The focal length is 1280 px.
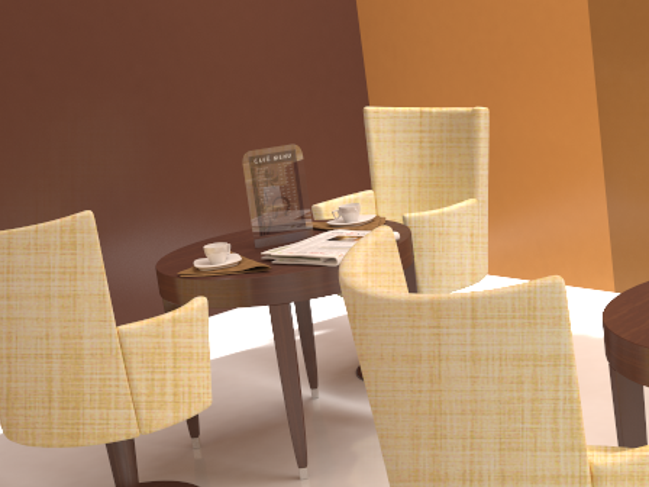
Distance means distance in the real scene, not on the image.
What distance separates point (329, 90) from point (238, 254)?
7.35 feet

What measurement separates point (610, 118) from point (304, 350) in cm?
159

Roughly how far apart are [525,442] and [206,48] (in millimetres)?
3998

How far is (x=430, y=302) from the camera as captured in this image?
2.17m

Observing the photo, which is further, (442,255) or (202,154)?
(202,154)

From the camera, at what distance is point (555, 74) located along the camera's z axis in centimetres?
542

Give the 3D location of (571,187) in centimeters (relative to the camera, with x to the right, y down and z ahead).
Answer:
(107, -24, 549)

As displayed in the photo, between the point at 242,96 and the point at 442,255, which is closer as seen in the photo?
the point at 442,255

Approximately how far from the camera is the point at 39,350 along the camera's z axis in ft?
11.8

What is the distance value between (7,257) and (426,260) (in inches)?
67.7

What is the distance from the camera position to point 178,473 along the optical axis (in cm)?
434

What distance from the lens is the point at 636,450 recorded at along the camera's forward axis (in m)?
2.21

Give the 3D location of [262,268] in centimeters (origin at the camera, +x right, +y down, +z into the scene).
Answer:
(-19, 8, 406)

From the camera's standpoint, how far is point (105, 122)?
5.58m

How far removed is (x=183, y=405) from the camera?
3.74 m

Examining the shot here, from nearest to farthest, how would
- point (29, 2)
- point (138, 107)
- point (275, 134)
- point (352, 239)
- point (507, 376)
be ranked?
point (507, 376)
point (352, 239)
point (29, 2)
point (138, 107)
point (275, 134)

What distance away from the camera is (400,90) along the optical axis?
6.26m

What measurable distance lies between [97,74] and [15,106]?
1.35ft

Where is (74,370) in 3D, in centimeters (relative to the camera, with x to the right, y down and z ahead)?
(-69, 35, 359)

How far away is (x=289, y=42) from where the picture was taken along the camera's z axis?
6.15m

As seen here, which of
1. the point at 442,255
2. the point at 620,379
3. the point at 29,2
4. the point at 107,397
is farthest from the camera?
the point at 29,2

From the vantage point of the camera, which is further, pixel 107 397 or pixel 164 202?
pixel 164 202

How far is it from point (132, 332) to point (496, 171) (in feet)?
8.76
